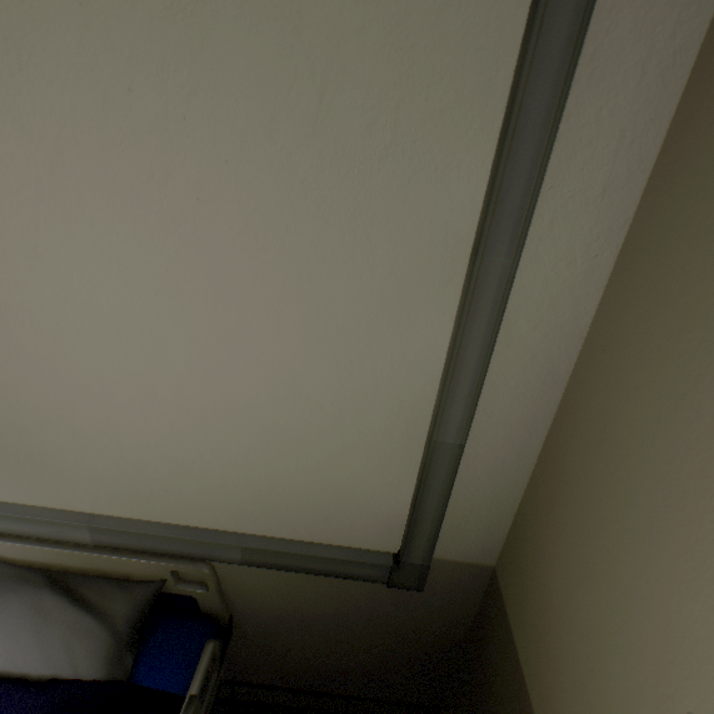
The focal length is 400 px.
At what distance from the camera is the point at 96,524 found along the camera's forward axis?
133 cm

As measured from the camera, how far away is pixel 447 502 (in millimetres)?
1186

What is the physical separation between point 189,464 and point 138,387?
11.4 inches

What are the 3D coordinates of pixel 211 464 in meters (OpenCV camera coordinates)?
(-0.45, 0.33, 1.24)

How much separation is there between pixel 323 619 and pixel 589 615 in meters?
1.04

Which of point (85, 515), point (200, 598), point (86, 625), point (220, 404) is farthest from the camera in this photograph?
point (200, 598)

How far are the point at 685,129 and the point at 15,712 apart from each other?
2.10m

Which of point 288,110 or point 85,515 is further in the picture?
point 85,515

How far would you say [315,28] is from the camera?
0.76 metres

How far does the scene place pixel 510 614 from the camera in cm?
119

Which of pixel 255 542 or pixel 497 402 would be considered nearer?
pixel 497 402

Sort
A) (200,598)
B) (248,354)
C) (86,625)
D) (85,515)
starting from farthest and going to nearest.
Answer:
(200,598) > (85,515) > (86,625) > (248,354)

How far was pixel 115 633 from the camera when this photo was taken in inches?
49.9

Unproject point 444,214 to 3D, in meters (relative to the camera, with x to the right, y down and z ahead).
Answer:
(0.20, -0.32, 0.89)

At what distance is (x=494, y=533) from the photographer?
1.29 m

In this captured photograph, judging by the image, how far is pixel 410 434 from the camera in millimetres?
1147

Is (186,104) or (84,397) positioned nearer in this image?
(186,104)

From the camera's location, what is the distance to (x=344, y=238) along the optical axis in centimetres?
92

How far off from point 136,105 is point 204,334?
1.69ft

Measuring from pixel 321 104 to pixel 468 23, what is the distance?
0.31 metres

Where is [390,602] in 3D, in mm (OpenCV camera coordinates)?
(124, 898, 1471)

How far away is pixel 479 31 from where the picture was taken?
29.3 inches

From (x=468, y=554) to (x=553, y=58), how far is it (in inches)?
53.5
